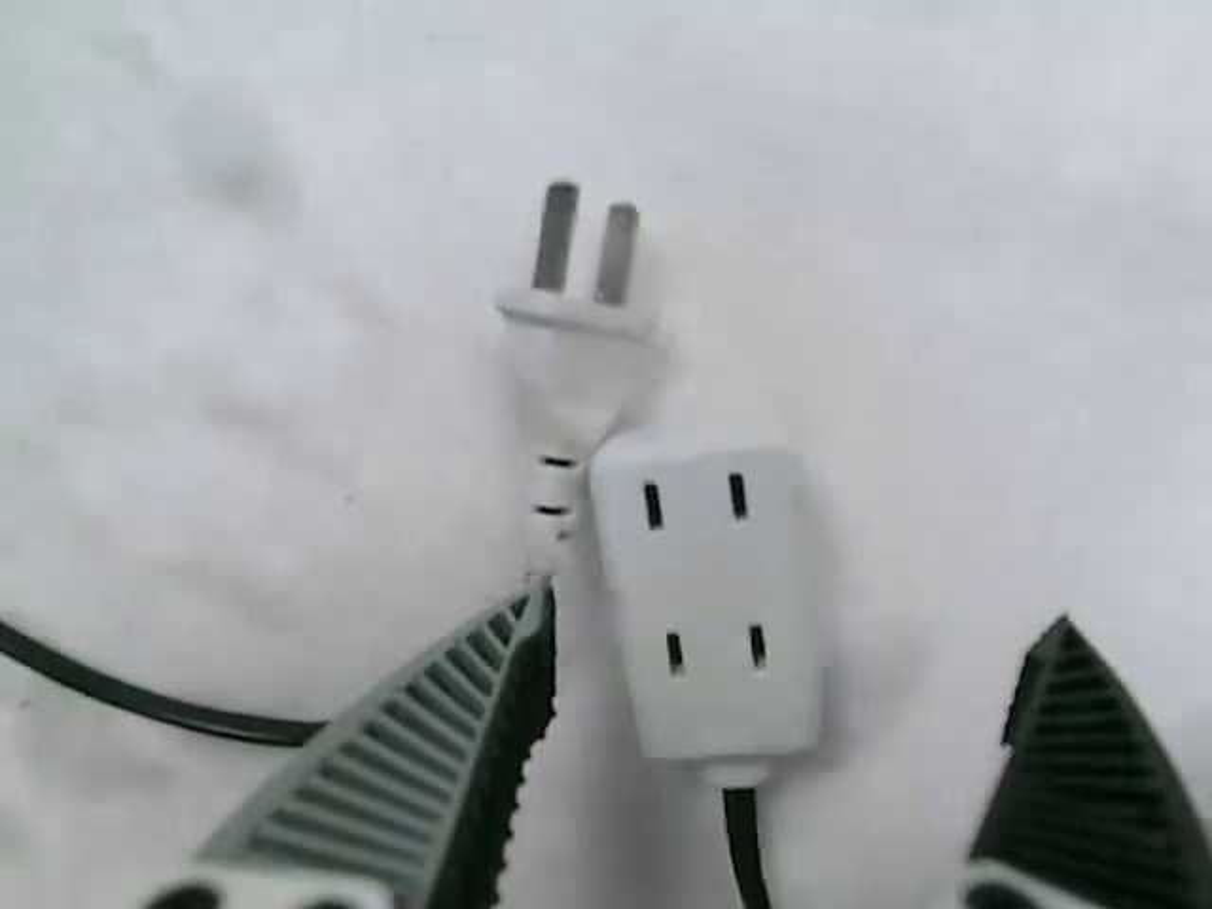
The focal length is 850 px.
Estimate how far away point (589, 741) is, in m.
0.151
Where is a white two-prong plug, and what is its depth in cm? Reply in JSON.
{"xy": [578, 349], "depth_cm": 13.8}
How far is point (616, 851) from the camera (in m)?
0.154
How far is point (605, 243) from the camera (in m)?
0.139
